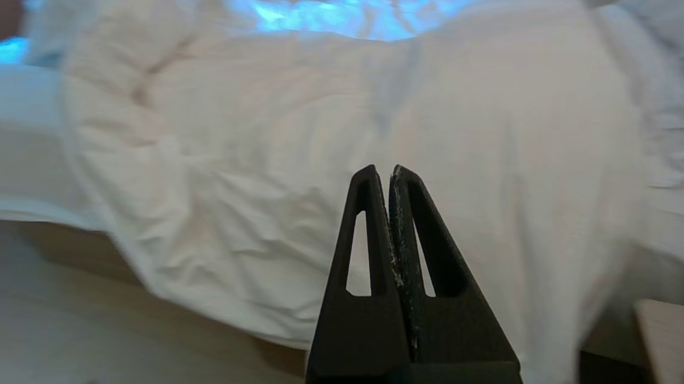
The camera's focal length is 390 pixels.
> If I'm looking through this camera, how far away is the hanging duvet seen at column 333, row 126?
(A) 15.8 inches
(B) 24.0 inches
(B) 24.0 inches
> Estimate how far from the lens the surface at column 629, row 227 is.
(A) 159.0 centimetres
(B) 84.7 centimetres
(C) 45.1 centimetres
(C) 45.1 centimetres
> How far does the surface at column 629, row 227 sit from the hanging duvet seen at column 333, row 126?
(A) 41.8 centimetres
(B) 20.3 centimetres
(A) 41.8 centimetres
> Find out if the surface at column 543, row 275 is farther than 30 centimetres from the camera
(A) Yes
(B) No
(A) Yes
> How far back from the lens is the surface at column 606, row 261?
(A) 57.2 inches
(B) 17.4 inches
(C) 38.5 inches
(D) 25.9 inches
(B) 17.4 inches
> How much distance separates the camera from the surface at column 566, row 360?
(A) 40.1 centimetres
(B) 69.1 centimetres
(A) 40.1 centimetres
